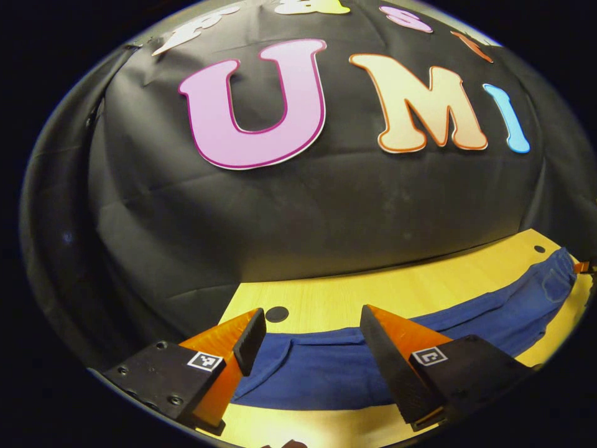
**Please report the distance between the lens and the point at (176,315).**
about 0.546m

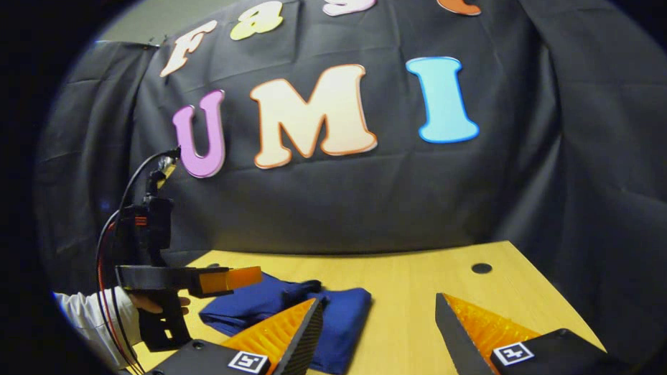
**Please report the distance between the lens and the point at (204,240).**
about 0.856m

